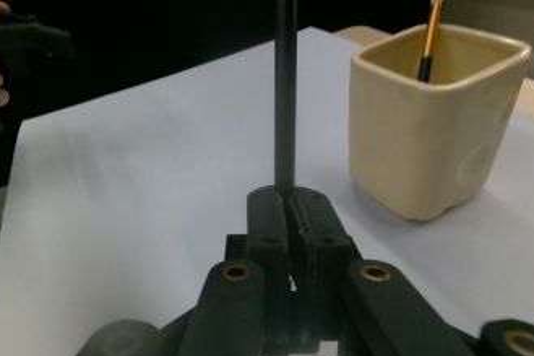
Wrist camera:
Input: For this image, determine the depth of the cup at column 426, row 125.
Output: Somewhere near 20 centimeters.
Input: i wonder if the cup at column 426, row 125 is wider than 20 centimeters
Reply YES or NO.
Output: NO
